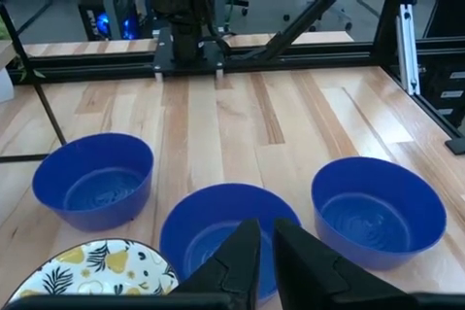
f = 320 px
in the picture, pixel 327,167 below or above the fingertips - Above.
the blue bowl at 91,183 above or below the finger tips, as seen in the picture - Above.
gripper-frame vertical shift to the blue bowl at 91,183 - 8 centimetres down.
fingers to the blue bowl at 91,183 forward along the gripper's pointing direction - 26 centimetres.
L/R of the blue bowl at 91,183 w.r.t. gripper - Left.
